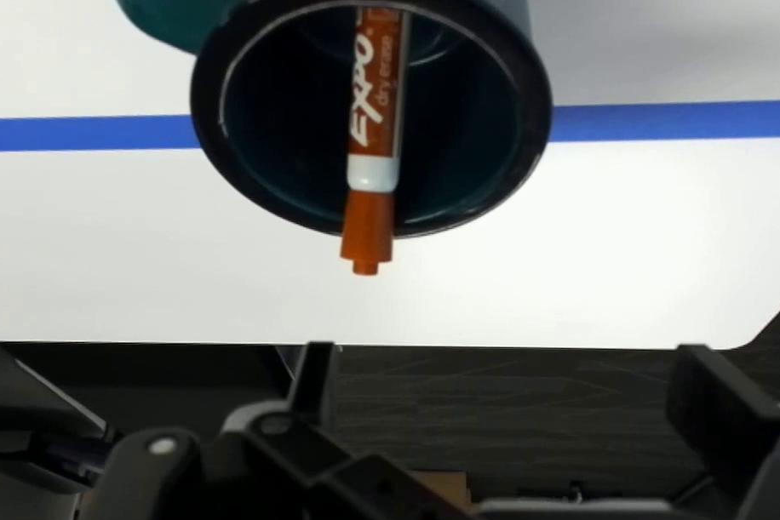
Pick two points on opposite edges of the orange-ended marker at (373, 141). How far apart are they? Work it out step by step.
Actual span ≈ 1.6 cm
Endpoints: (348, 139), (399, 143)
Span in pixels = √((399 - 348)² + (143 - 139)²) = 51 px
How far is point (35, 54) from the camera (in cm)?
27.8
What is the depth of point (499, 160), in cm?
18.9
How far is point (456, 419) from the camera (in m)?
3.133
